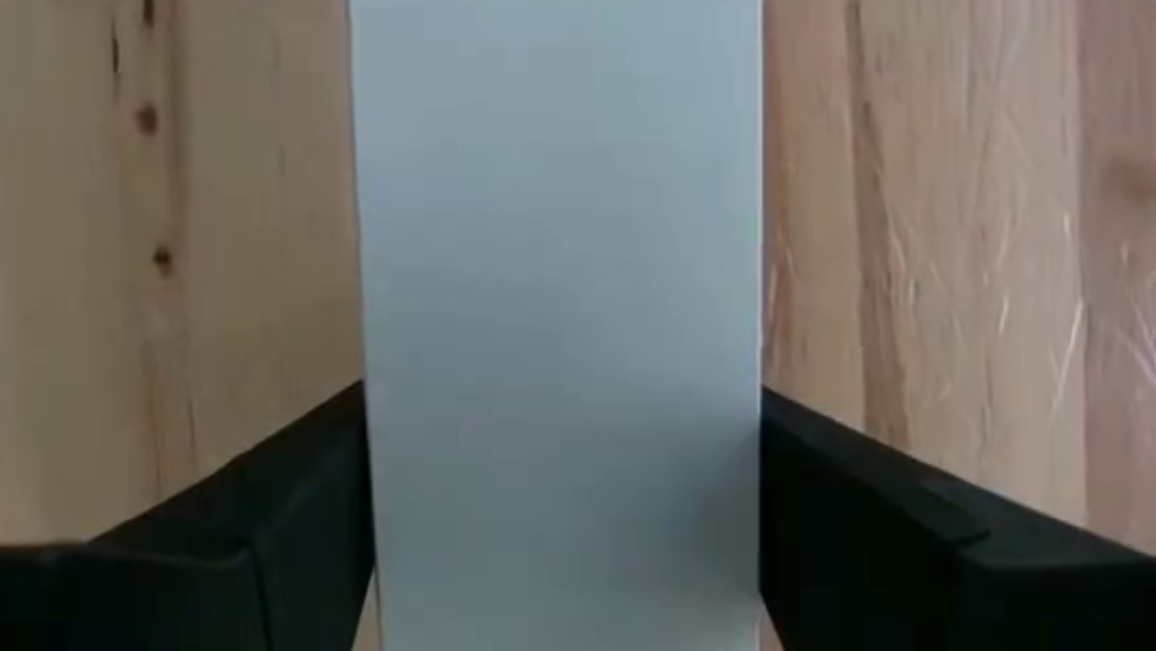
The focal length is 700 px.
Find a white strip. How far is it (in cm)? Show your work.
Position in the image: (557, 16)
Edge pixels: (364, 286), (756, 286)
Apparent span = 756 − 364 = 392 px
Actual span ≈ 4.6 cm
Distance from the camera = focal length × actual span ÷ apparent span = 700 × 4.6 ÷ 392 = 8.2 cm
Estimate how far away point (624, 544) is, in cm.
8.5
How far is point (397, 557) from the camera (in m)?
0.085
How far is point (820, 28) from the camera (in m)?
0.131
